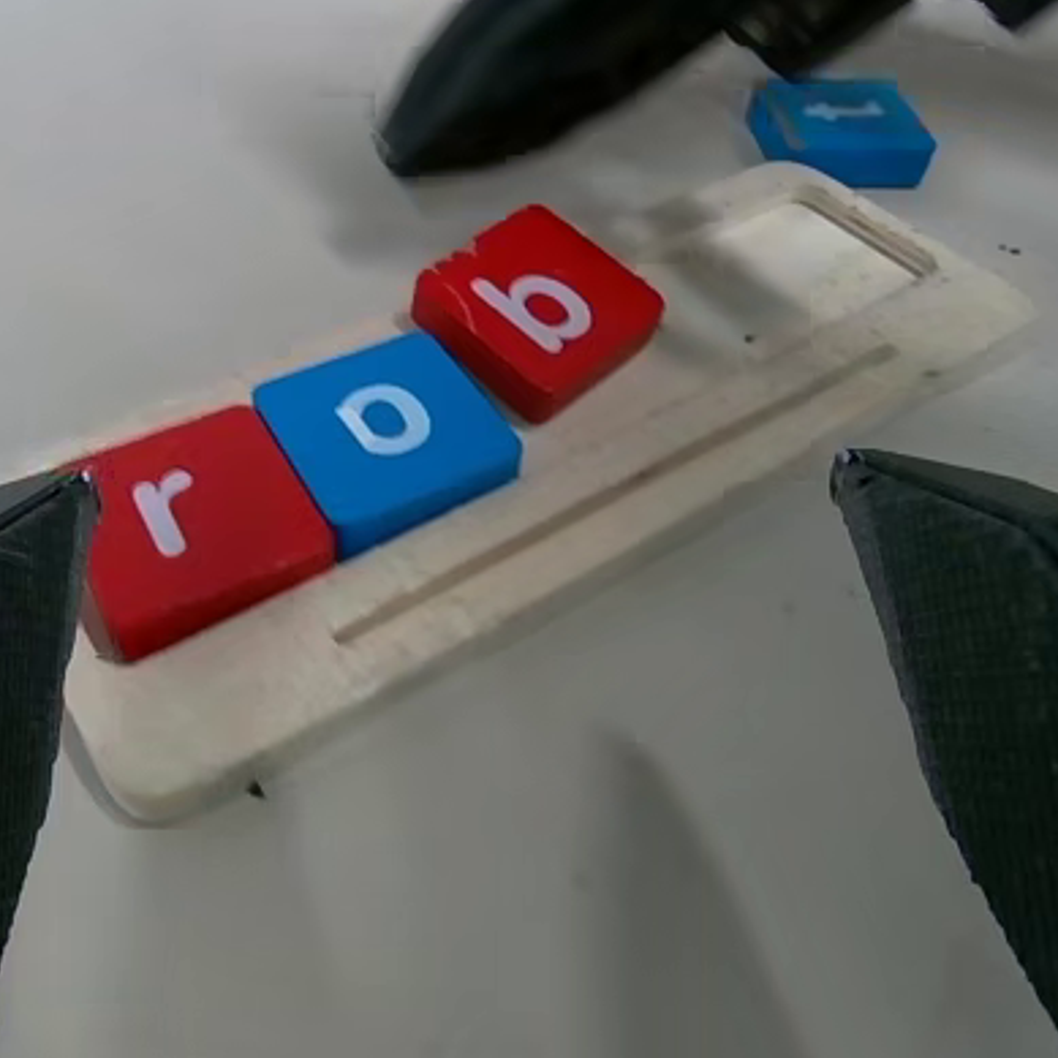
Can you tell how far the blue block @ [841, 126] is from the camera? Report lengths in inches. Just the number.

8.5

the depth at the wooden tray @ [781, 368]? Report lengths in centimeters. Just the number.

17.4

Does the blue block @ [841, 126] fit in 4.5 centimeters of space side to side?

Yes

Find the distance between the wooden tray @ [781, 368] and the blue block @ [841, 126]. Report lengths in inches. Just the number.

2.8

